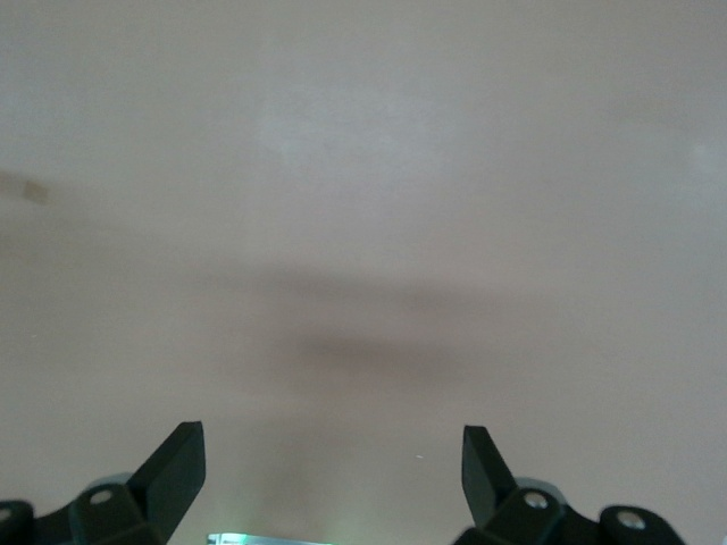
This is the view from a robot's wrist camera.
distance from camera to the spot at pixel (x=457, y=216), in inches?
22.2in
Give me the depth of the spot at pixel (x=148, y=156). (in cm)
55.0cm
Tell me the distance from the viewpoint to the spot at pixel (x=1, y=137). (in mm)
546mm
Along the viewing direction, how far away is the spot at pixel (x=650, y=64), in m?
0.535m
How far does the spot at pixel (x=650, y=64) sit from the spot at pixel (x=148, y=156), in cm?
63.3cm
